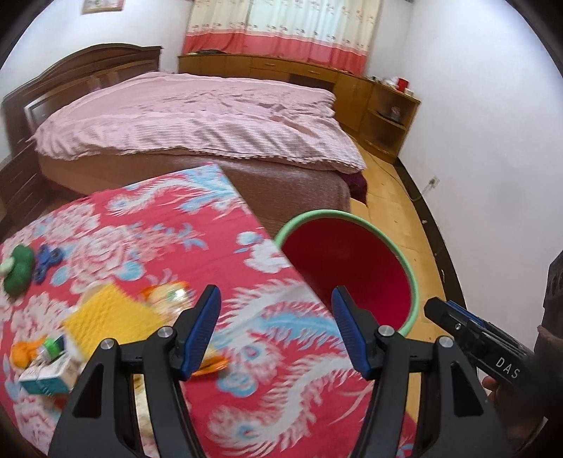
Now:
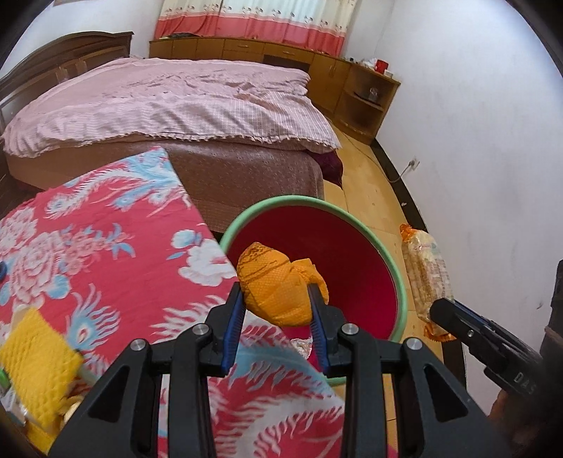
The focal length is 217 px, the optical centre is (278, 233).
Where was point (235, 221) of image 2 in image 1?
[283, 229]
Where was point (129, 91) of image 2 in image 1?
[165, 106]
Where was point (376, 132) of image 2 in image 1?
[398, 151]
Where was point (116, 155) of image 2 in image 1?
[160, 166]
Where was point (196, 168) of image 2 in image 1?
[237, 183]
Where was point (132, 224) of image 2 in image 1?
[201, 224]
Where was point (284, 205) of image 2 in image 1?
[321, 217]
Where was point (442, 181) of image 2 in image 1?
[460, 199]
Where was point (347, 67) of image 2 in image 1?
[370, 86]
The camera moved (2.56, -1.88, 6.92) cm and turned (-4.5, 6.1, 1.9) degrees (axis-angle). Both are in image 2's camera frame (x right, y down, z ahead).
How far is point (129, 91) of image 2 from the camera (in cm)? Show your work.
Match in image 1: (165, 106)
Lens distortion: too large to triangulate
Depth ~ 72.4 cm
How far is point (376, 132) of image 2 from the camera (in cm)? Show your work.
Match in image 1: (398, 151)
Lens distortion: too large to triangulate
Depth ~ 193.3 cm
